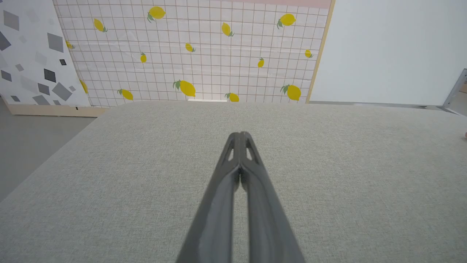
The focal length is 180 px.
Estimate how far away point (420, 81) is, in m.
1.15
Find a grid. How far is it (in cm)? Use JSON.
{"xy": [217, 68], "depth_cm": 90.4}
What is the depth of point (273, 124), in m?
0.37
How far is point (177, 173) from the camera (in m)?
0.25
